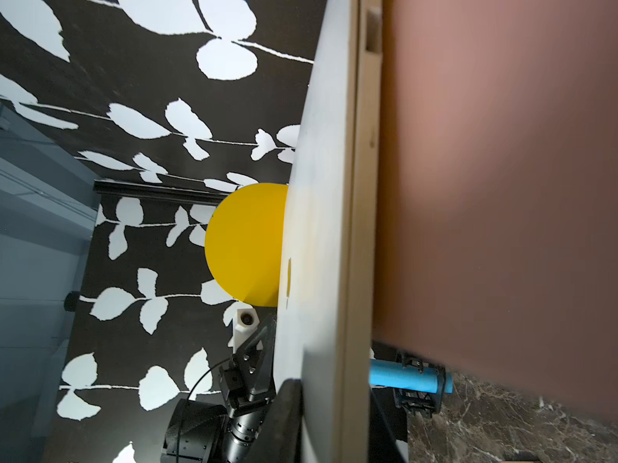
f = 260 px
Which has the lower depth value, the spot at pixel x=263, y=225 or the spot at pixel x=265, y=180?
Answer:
the spot at pixel x=263, y=225
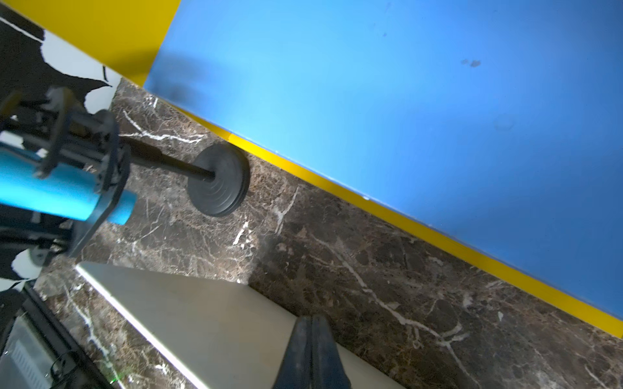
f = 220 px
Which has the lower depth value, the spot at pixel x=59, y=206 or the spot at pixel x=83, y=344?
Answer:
the spot at pixel x=59, y=206
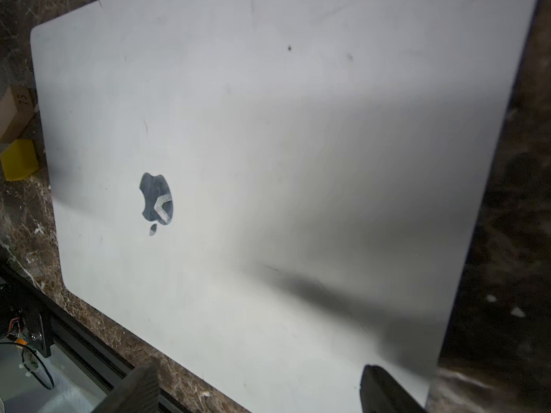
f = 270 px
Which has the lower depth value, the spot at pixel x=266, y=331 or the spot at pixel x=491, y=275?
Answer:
the spot at pixel x=491, y=275
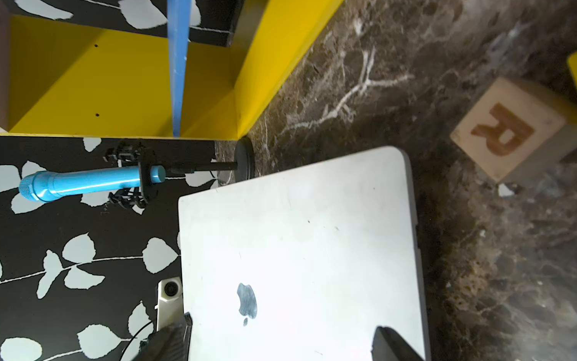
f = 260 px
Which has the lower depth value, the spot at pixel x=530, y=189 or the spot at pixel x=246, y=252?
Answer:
the spot at pixel x=530, y=189
